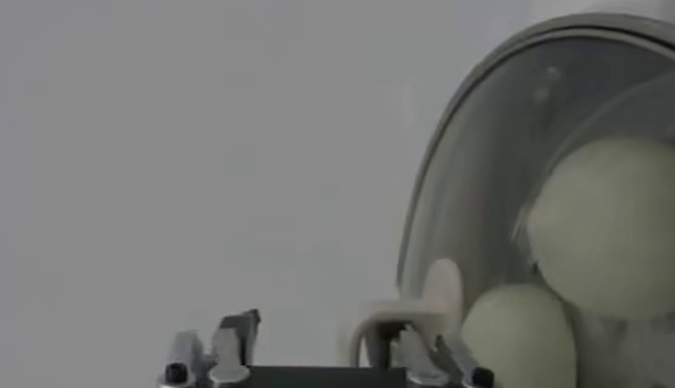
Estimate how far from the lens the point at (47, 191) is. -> 0.455 m
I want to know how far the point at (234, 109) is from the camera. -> 0.482 m
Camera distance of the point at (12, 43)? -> 0.445 m
